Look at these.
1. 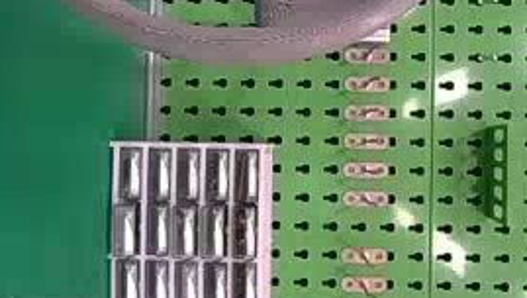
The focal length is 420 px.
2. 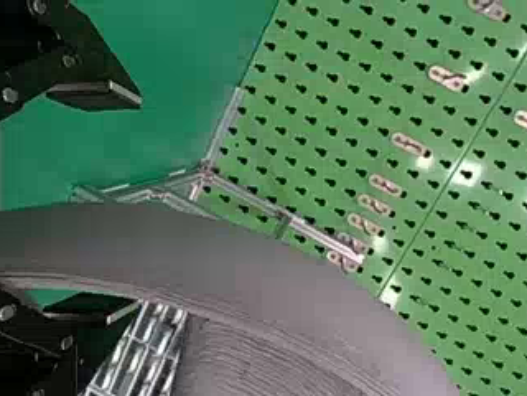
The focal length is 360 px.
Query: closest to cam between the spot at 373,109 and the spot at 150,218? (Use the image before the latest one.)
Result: The spot at 150,218.
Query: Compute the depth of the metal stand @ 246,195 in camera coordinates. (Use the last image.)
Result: ~32.1 in.
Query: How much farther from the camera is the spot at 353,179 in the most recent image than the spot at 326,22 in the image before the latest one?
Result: 22.7 in.
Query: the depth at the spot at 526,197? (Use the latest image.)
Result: ~27.8 in.
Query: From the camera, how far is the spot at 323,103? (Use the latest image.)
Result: ~30.7 in.
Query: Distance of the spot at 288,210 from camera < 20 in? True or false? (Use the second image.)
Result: False.
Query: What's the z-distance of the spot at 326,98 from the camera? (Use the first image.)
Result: ~29.1 in.
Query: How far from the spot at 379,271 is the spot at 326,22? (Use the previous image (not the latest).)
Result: ~24.4 in.
